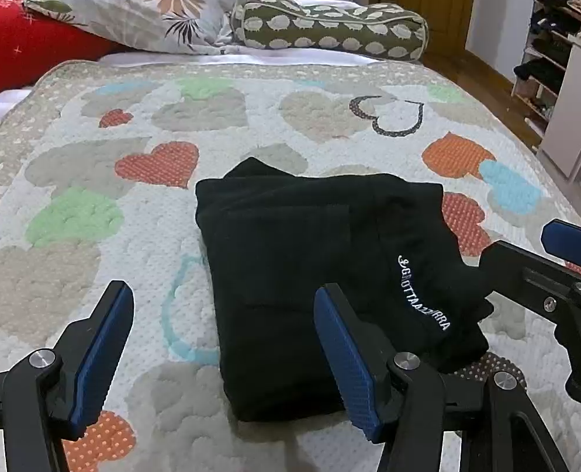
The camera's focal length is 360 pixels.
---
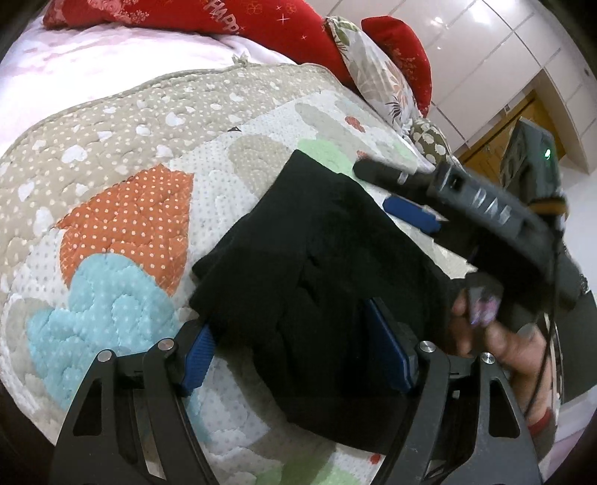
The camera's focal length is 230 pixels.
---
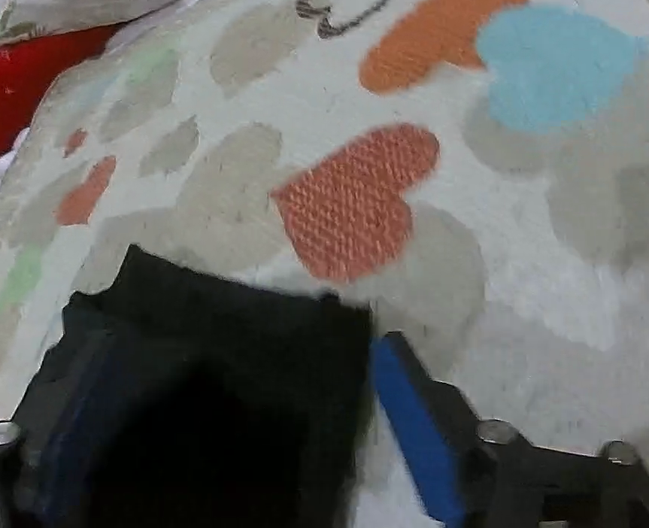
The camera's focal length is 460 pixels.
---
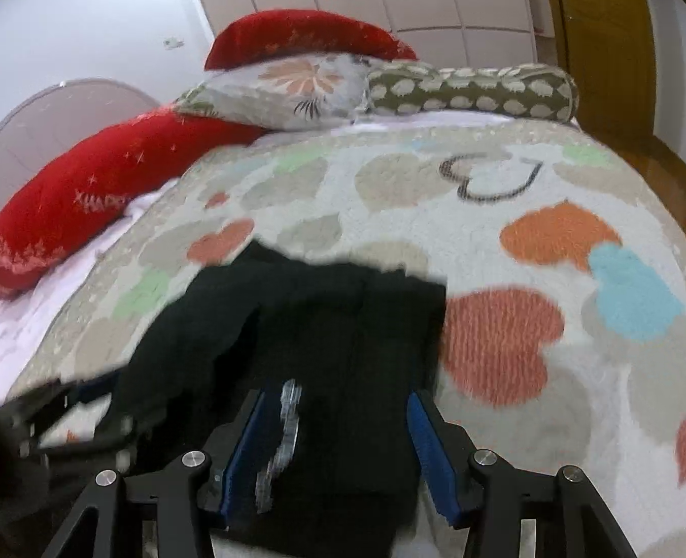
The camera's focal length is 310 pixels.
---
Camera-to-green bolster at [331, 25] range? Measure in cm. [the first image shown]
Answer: Approx. 63 centimetres
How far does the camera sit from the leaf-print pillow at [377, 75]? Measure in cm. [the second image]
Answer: Approx. 48 centimetres
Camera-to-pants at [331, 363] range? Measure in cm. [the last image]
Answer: Approx. 14 centimetres
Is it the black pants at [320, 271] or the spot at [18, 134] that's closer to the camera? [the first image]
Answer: The black pants at [320, 271]
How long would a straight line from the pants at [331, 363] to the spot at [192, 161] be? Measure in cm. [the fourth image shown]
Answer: Approx. 67 centimetres
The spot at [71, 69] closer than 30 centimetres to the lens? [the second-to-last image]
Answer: No
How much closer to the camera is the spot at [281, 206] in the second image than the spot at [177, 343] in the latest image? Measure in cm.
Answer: 3 centimetres
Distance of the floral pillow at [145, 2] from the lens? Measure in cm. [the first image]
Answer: Approx. 53 centimetres
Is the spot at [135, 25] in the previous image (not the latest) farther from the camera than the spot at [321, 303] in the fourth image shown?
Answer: Yes
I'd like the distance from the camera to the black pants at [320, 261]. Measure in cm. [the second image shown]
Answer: Approx. 13 centimetres
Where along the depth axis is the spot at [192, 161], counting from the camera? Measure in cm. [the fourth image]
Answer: Approx. 63 centimetres
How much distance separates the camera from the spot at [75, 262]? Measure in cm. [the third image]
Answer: Approx. 35 centimetres
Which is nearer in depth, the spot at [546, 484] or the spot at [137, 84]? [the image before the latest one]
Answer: The spot at [546, 484]
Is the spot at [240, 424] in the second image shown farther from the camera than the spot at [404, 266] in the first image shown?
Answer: No
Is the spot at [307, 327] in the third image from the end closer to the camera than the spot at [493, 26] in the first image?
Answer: Yes
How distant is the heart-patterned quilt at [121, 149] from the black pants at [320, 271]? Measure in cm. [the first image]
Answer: Approx. 28 centimetres
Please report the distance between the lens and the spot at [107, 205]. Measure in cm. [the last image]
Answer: Approx. 57 centimetres
